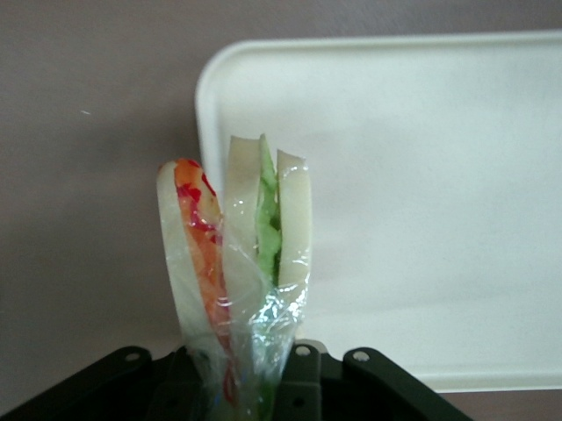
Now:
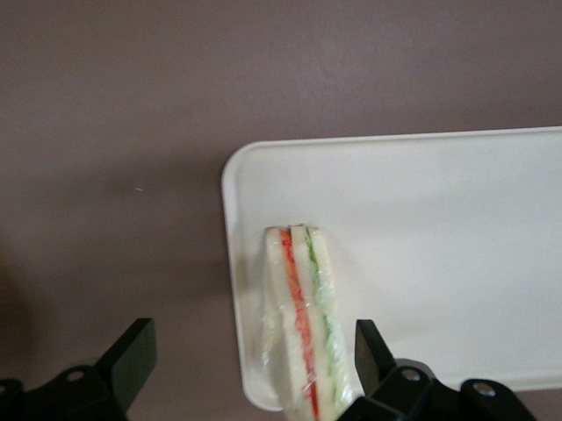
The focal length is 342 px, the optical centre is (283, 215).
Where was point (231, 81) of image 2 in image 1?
out of view
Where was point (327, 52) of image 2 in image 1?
out of view
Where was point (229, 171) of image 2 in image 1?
[208, 88]
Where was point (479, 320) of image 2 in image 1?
[531, 302]
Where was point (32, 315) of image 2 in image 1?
out of view
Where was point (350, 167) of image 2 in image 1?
[379, 87]
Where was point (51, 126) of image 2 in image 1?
out of view
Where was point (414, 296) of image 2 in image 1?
[450, 268]
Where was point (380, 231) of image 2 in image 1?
[414, 180]
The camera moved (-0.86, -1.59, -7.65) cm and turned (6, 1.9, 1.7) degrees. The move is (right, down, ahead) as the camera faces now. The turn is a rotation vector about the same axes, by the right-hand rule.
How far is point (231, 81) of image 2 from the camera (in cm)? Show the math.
In image 1: out of view, so can't triangulate
Depth ≈ 26.7 cm
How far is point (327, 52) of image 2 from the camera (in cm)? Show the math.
In image 1: out of view, so can't triangulate
Depth ≈ 26.6 cm
